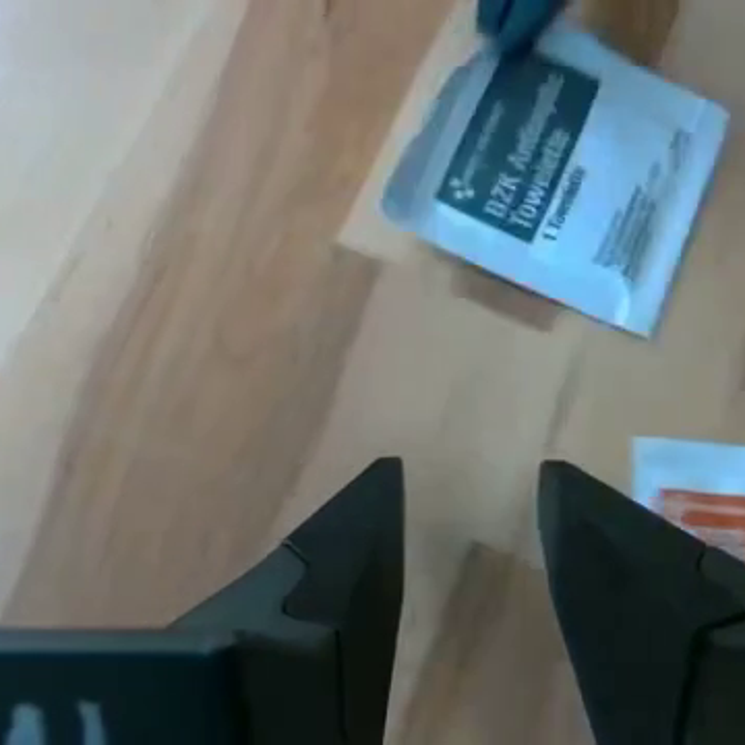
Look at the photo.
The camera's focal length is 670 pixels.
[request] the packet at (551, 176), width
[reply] 2.1 inches
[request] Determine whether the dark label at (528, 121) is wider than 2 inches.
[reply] no
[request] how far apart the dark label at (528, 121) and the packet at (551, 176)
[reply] 0.5 inches
